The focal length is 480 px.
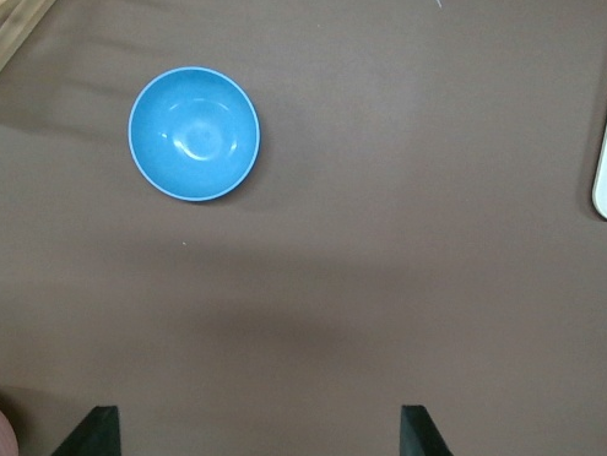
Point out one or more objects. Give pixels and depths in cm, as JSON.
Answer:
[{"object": "blue bowl", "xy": [194, 134], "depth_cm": 52.3}]

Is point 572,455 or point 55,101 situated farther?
point 572,455

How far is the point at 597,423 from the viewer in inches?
23.27

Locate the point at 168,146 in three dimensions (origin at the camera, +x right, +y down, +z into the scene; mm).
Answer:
(-148, -89, 518)

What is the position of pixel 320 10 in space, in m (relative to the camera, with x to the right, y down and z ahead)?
(0.018, -0.236, 0.518)

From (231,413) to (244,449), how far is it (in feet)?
0.167

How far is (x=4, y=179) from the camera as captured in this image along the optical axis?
0.538 m

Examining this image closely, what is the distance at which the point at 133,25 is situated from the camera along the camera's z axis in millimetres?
517

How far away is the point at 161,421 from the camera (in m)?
0.582

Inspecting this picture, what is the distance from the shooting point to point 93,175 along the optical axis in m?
0.538

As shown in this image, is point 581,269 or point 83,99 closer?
point 83,99

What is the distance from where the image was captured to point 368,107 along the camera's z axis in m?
0.533

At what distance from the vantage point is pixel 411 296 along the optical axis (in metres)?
0.564

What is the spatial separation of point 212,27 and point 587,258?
504 mm

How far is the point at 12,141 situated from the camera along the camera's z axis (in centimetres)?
53.2

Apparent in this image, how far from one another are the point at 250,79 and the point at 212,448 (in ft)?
1.475

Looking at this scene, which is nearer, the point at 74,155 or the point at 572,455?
the point at 74,155

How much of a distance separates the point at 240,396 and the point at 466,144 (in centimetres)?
40.1
